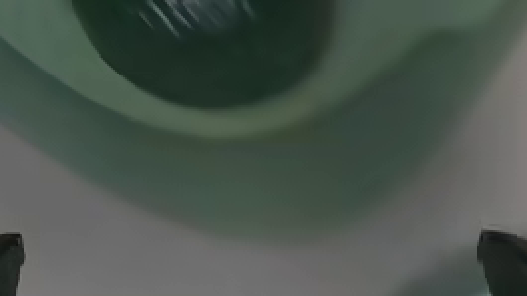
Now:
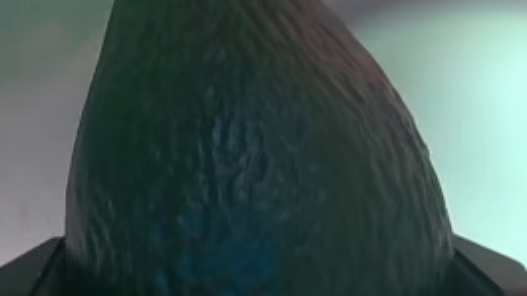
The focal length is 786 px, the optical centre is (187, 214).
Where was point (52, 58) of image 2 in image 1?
[301, 214]
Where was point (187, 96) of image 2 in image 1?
moved
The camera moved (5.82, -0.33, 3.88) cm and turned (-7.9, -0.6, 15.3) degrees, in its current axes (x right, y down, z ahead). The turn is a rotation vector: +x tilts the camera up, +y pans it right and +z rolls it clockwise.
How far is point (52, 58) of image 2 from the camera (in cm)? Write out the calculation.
Same point in image 1: (301, 214)
Lens distortion: small
With the camera's turn undone = (301, 214) rotated by (7.9, 0.6, -15.3) degrees = (292, 74)
Shift in x = 292 − 52 = 240 px
Pixels from centre = 292 − 187 = 105 px
Depth = (focal length × move right − pixels from centre × move ahead) ÷ shift = (786 × 5.82 − 105 × 3.88) ÷ 240 = (4574.52 − 407.4) ÷ 240 = 4167.12 ÷ 240 = 17.4 cm
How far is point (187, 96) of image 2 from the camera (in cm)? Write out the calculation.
Same point in image 1: it moved, so can't triangulate
Depth ≈ 9.8 cm
